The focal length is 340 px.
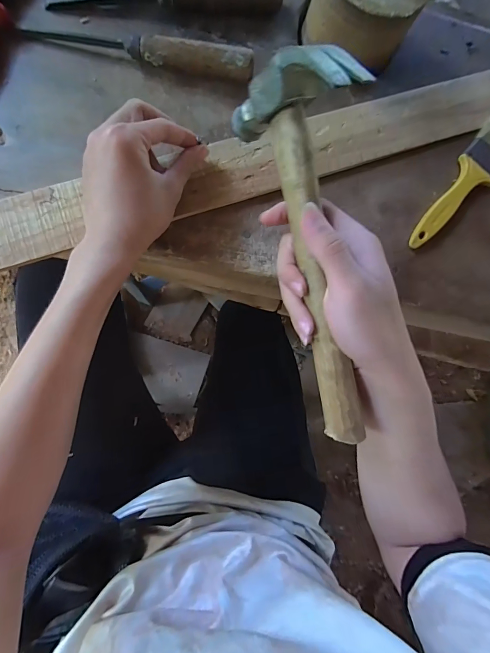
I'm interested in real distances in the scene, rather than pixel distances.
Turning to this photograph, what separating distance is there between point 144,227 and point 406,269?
0.848ft

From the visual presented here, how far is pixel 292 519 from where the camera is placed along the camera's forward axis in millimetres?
462

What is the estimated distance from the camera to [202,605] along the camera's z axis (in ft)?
1.118

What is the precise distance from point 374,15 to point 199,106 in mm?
173

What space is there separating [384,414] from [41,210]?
0.343 meters

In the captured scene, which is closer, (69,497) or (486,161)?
(486,161)

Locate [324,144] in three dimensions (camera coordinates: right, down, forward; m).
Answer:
(0.079, -0.186, 0.343)

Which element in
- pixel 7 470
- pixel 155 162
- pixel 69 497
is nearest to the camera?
pixel 7 470

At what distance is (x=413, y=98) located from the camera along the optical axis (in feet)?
1.194

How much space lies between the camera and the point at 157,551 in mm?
368

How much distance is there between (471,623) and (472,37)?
0.568 meters

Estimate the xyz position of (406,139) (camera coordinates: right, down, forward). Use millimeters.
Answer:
(168, -197, 358)

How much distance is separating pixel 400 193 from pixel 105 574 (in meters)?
0.508

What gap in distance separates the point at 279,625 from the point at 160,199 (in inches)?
14.76

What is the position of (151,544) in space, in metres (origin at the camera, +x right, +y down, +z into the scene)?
(-0.101, 0.231, 0.380)

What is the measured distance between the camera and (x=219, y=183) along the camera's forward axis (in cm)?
32.3

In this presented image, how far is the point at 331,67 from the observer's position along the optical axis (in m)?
0.174

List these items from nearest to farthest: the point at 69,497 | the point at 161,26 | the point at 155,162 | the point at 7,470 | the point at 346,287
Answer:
the point at 346,287, the point at 7,470, the point at 155,162, the point at 161,26, the point at 69,497

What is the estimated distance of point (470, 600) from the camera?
0.958 ft

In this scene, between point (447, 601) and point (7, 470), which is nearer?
point (7, 470)

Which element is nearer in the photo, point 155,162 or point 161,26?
point 155,162

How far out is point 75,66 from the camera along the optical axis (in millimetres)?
316

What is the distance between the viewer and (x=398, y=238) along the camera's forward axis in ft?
1.168
